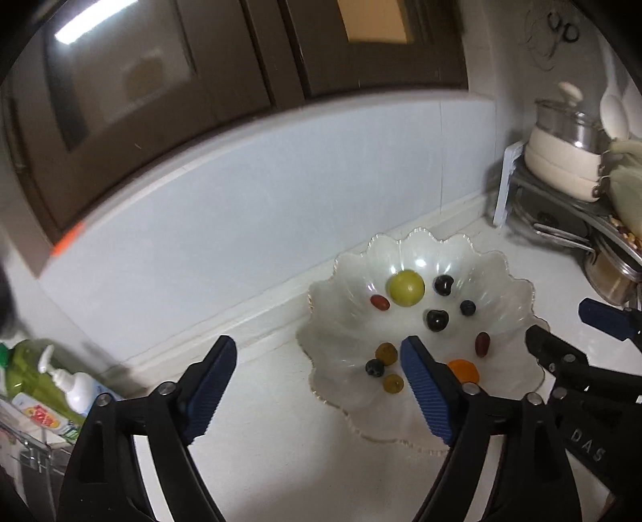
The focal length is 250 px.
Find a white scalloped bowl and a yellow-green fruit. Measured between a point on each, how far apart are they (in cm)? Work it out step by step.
White scalloped bowl: at (344, 330), depth ≈ 30.0 cm
Yellow-green fruit: at (406, 288), depth ≈ 29.6 cm
Gap across the image ≈ 9.4 cm
Depth gap = 30.0 − 29.6 = 0.4 cm
Total distance = √(gap across the image² + depth gap²) = √(9.4² + 0.4²) = 9.4 cm
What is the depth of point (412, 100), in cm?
25.0
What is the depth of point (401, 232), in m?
0.365
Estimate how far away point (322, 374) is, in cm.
22.9
